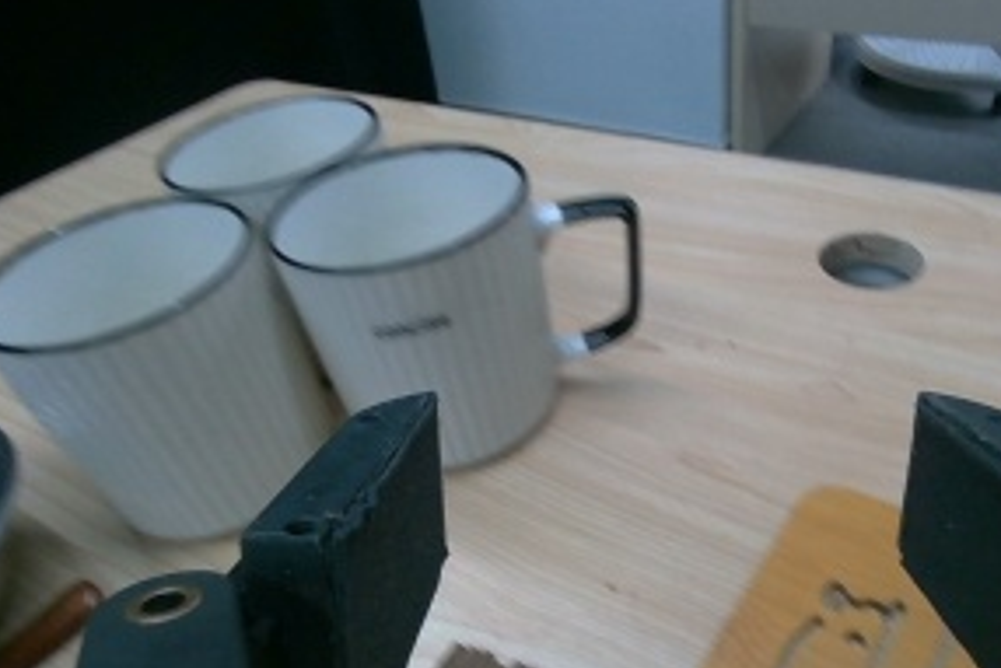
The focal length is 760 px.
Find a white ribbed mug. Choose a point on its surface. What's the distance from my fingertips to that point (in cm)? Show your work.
Where the fingertips would meet: at (670, 439), depth: about 11.2 cm
White ribbed mug: at (183, 351), depth: about 22.7 cm
Forward = object depth - fingertip depth = 22.7 - 11.2 = 11.5 cm
Right of the fingertips: about -13.6 cm
Down from the fingertips: about -2.0 cm
Straight-line distance = sqrt(forward^2 + right^2 + down^2) = sqrt(11.5^2 + (-13.6)^2 + (-2.0)^2) = 17.9 cm
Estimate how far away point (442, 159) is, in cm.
28.6
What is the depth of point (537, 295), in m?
0.270
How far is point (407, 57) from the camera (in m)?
1.532
